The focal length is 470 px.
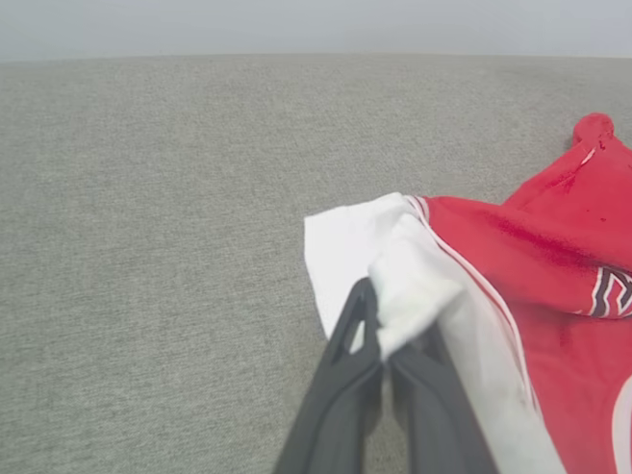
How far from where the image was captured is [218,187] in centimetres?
30.0

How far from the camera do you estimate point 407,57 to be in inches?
19.34

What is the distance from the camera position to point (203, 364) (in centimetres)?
21.8

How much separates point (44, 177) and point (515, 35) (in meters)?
0.682

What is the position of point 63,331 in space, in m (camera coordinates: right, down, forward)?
(-0.112, 0.042, 0.228)

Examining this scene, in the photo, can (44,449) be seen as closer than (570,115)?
Yes

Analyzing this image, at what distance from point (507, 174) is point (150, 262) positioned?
0.791ft

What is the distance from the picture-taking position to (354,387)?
0.238 ft

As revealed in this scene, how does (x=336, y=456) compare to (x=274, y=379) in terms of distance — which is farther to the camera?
(x=274, y=379)

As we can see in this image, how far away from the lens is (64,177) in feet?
0.995

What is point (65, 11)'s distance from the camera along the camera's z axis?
1.914 feet

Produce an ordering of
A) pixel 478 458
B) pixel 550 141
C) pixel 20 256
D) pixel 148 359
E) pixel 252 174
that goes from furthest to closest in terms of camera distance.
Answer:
pixel 550 141 > pixel 252 174 > pixel 20 256 > pixel 148 359 > pixel 478 458

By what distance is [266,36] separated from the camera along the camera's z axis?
642 mm

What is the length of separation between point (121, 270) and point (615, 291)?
25.6 centimetres

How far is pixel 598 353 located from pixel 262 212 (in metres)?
0.204

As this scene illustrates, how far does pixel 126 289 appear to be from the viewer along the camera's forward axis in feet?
0.803

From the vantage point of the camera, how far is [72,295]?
0.242m

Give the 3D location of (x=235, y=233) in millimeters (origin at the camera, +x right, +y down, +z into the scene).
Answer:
(-44, -2, 273)

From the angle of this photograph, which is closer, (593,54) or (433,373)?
(433,373)

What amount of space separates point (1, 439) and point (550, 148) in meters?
0.381

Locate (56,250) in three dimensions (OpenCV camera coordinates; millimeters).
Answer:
(-130, 7, 261)

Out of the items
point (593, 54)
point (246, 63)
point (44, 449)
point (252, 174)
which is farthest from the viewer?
point (593, 54)

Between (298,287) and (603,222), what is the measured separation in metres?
0.208
